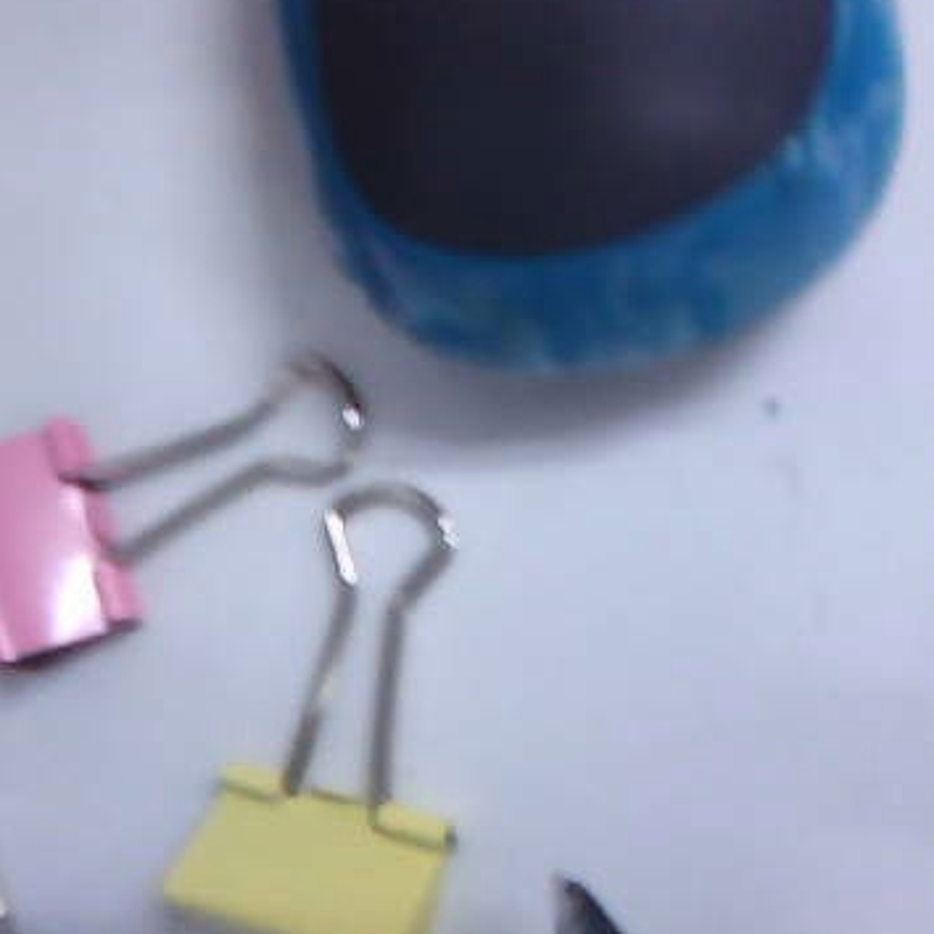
> If the gripper ignored the item closer to the image's bottom edge, which of the pink clip at (48, 584) or the blue-black mouse would it pick?
the blue-black mouse
> If the camera's view of one object were obstructed by the other after lining them up, which would be doing the obstructing, the blue-black mouse or the pink clip at (48, 584)?
the blue-black mouse
> Sweeping the blue-black mouse closer to the pink clip at (48, 584): fingers go on which side of the blue-black mouse, right or left, in the camera view?
right
> To make the blue-black mouse bump the yellow clip at (325, 874) by a sideways shove, should the shove go rightward or leftward, as the camera sees it?
leftward
> If they were matching objects, which would take up more pixels in this wrist-camera shot, the pink clip at (48, 584) or the blue-black mouse?
the blue-black mouse
> Would the centre of the photo get closer to the yellow clip at (325, 874) if the yellow clip at (325, 874) were nudged slightly leftward?
no
